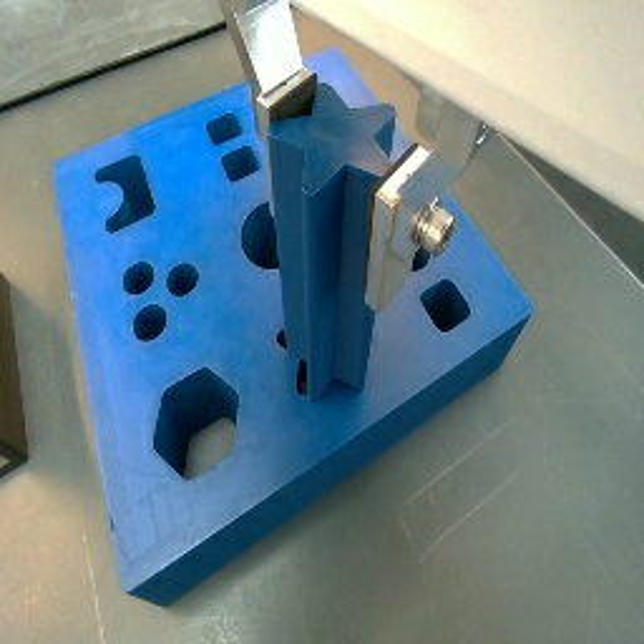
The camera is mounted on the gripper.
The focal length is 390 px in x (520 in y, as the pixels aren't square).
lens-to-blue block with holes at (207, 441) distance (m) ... 0.239
